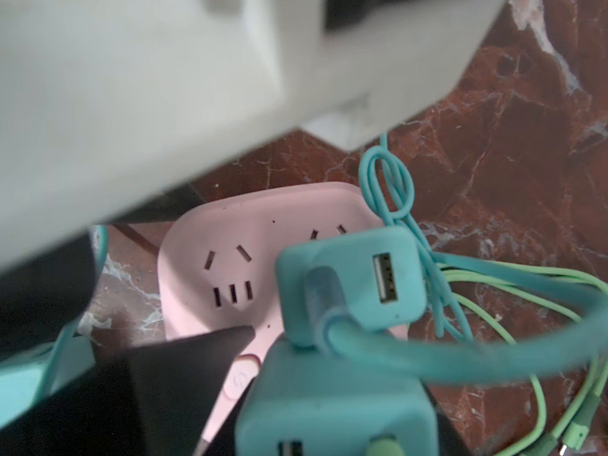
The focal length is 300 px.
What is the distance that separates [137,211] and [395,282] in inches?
3.94

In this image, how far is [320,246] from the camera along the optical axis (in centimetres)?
8.2

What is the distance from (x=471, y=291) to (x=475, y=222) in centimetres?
3.6

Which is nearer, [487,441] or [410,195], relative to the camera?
[410,195]

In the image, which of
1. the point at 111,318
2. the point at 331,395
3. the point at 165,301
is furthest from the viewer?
the point at 111,318

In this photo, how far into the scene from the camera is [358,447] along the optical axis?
0.193 feet

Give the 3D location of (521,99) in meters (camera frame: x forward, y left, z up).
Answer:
(0.159, -0.124, 0.069)

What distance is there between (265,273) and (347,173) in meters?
0.066

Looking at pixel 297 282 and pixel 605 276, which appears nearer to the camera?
pixel 297 282

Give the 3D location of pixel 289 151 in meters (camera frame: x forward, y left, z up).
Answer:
(0.155, 0.007, 0.037)

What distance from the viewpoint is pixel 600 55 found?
0.159m

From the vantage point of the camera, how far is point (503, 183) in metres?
0.160

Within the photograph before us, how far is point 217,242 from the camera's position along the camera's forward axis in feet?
0.412

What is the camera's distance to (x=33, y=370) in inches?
4.97

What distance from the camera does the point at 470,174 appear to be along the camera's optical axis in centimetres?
15.9

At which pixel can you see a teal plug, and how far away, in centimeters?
[331, 421], 5.9 centimeters

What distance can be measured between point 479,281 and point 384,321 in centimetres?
11.0

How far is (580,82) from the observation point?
0.159 meters
